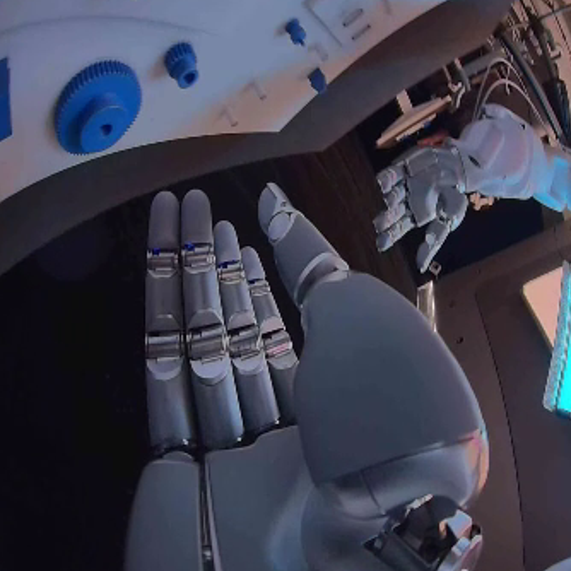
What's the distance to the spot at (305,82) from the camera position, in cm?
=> 26.2 centimeters
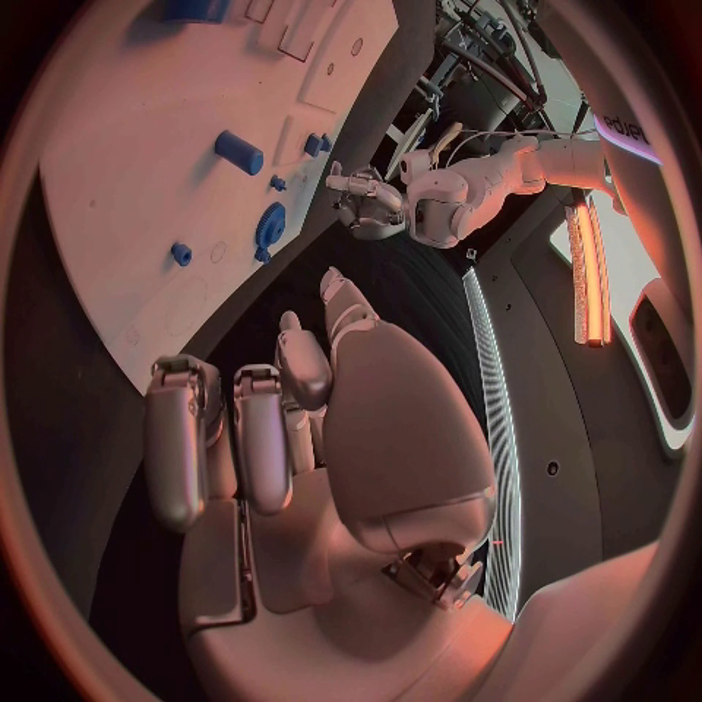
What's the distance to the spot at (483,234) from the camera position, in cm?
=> 216.6 centimeters
